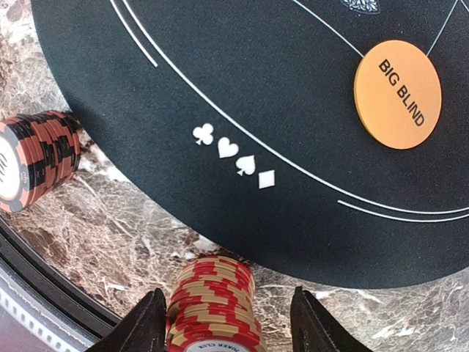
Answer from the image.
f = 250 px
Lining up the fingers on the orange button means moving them three inches to the right and three inches up.
